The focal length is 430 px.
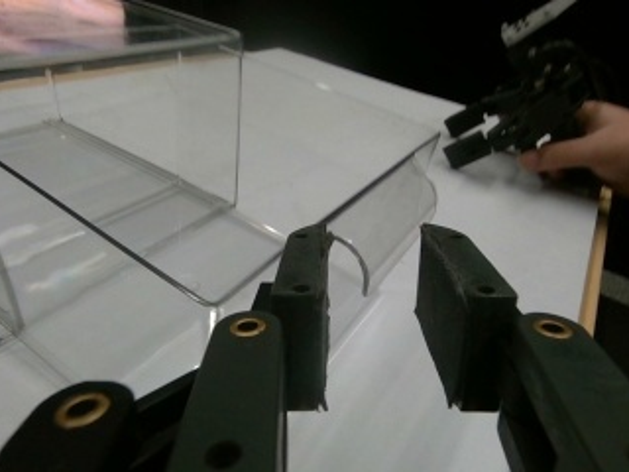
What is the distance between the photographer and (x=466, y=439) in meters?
0.181

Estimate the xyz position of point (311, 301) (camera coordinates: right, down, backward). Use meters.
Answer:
(0.000, 0.011, -0.074)

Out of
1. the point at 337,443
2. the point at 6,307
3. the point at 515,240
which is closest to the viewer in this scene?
the point at 337,443

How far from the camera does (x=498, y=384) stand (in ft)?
0.244

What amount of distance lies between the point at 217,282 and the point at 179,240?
0.044 m

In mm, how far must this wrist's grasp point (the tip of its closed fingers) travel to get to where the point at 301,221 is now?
170

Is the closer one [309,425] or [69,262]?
[309,425]

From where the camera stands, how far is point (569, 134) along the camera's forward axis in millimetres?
380

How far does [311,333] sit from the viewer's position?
0.247ft

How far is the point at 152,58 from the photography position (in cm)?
19.6

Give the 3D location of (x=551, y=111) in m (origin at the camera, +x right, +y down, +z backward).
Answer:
(0.202, -0.106, -0.353)

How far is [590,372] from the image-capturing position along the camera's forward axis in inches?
2.24

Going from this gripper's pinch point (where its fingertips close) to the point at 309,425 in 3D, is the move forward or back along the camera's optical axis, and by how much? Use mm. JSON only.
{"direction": "forward", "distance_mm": 65}

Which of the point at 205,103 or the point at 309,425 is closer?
the point at 309,425

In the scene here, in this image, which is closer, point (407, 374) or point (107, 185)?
point (407, 374)

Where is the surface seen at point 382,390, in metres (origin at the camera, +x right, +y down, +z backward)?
(0.031, 0.071, -0.196)

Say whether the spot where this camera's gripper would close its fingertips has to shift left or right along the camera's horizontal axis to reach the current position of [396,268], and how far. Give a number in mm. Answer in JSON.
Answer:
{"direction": "right", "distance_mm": 38}

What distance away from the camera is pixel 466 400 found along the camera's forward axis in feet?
0.253

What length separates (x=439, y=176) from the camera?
39.1 centimetres

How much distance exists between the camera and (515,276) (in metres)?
0.281

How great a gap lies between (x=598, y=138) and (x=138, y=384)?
0.389 metres

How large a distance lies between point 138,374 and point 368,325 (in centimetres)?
11.3

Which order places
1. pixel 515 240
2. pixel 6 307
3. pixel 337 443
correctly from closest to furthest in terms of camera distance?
pixel 337 443 < pixel 6 307 < pixel 515 240

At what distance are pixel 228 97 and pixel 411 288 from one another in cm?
15.6

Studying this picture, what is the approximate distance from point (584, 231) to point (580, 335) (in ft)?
1.099

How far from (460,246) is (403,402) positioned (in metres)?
0.124

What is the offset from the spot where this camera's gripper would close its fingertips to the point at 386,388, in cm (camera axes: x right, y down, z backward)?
(1.9, 6.3, -8.4)
